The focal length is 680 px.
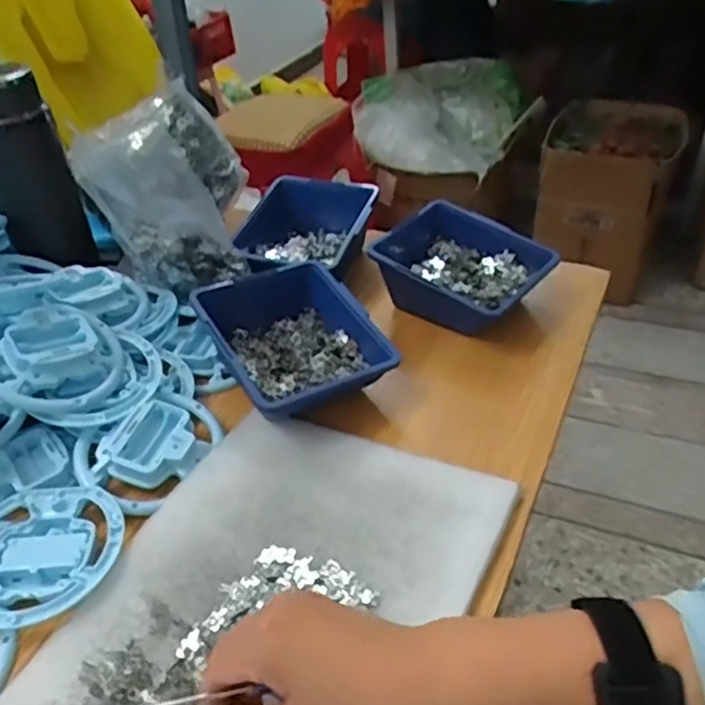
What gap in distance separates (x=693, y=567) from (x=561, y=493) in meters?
0.252

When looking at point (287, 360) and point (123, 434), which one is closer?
point (123, 434)

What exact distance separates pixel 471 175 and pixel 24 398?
4.544 ft

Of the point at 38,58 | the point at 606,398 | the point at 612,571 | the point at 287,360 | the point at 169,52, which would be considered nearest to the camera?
the point at 287,360

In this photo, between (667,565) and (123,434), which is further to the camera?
(667,565)

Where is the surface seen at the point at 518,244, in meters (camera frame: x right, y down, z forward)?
(0.150, -0.098, 0.616)

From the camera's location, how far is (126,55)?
1815 mm

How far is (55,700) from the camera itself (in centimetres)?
36.7

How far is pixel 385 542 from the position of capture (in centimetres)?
43.1

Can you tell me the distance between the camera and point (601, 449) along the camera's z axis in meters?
1.387

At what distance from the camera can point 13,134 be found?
1.902 feet

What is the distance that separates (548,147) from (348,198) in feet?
3.178

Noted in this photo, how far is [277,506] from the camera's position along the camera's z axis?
1.497 ft

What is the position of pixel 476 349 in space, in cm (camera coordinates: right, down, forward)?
(10.9, -0.3, 59.9)

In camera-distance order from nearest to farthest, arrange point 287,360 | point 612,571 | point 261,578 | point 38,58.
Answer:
point 261,578 → point 287,360 → point 612,571 → point 38,58

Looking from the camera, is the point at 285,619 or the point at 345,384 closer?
the point at 285,619

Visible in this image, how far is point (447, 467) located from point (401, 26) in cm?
181.9

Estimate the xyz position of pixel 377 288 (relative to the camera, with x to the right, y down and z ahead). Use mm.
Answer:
(24, -63, 666)

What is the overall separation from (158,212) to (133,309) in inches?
3.51

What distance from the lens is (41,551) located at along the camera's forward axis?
1.431 feet

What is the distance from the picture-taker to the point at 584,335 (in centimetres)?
60.5

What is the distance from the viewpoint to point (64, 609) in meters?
0.402

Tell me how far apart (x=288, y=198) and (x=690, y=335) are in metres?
1.278
